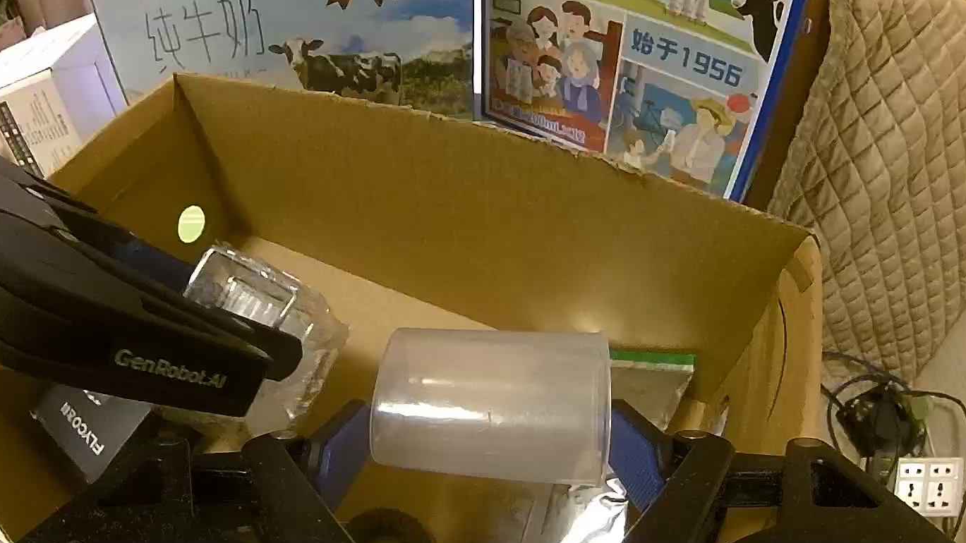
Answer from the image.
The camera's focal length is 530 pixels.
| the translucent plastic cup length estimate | 6.3 cm |
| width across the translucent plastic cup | 4.1 cm |
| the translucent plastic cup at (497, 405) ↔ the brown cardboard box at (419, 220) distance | 14.0 cm |
